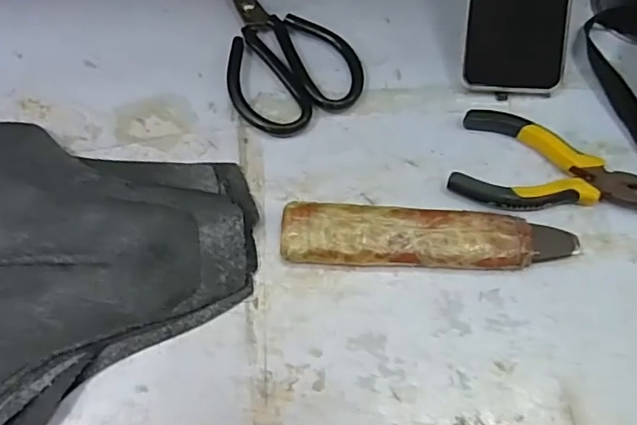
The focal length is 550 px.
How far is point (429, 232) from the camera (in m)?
0.352
